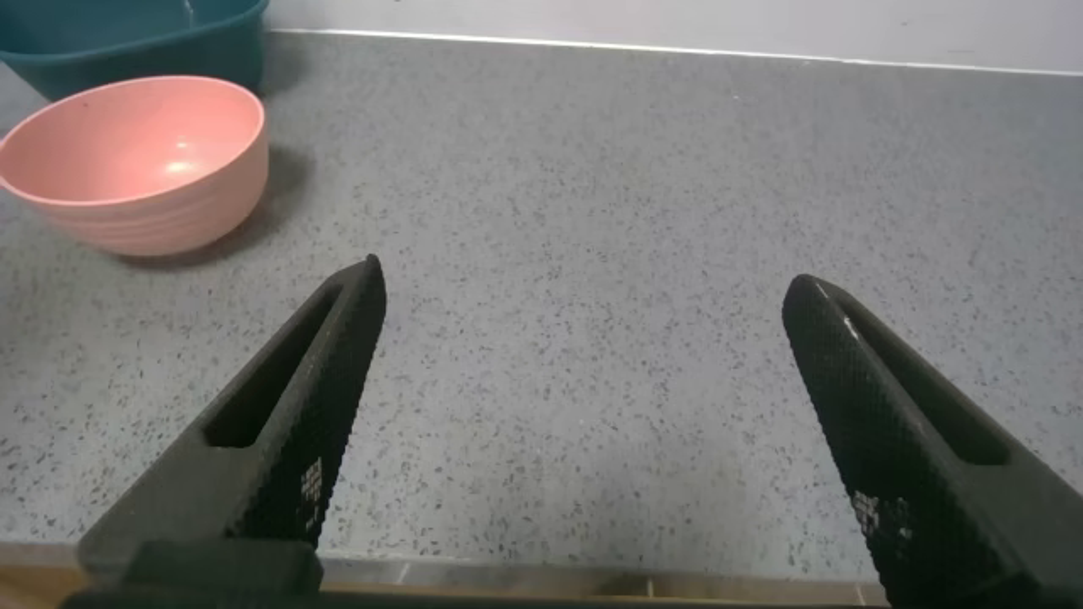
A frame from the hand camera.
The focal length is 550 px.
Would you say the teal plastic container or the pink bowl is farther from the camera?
the teal plastic container
